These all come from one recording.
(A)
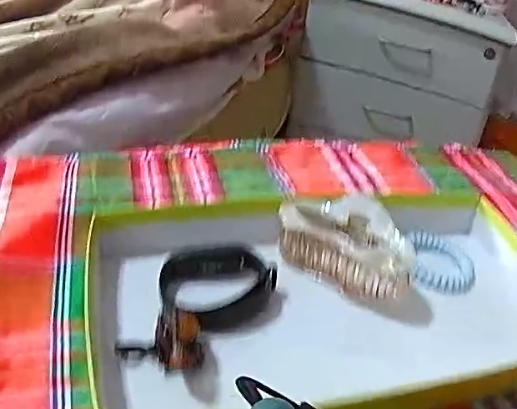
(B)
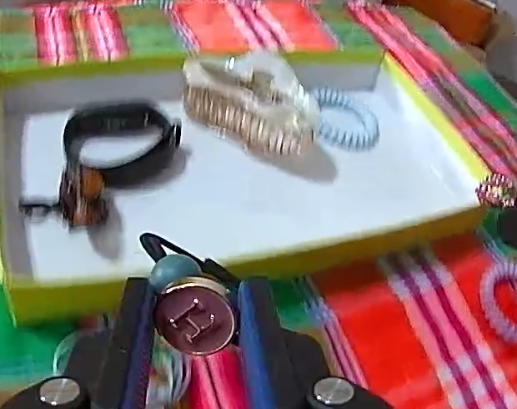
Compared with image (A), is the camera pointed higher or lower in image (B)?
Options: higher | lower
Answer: lower
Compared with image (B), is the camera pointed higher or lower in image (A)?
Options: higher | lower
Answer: higher
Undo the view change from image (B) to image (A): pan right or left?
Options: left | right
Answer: right
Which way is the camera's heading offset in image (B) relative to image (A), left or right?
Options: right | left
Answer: right
